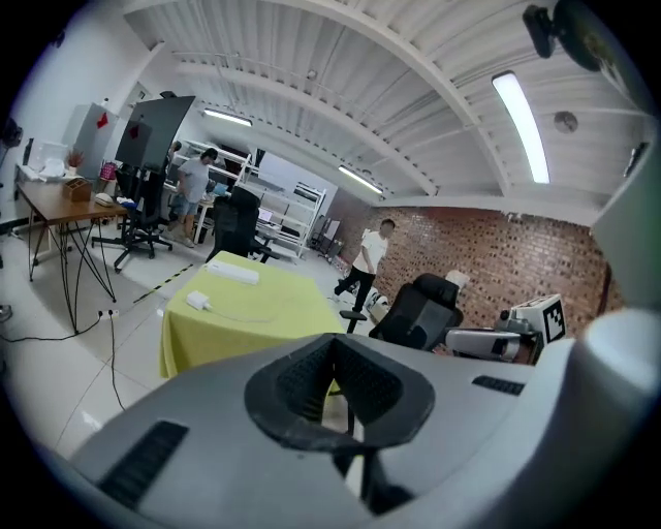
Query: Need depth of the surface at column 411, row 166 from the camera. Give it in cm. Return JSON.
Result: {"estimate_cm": 244}
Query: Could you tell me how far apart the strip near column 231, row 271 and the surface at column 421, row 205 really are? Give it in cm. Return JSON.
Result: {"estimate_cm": 360}
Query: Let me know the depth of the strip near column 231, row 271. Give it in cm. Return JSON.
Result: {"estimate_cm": 60}
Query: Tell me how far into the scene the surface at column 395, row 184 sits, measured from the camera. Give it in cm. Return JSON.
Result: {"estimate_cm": 358}
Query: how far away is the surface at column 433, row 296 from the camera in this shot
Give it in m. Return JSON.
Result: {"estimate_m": 0.99}
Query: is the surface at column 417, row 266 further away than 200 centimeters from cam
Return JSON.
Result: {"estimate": true}
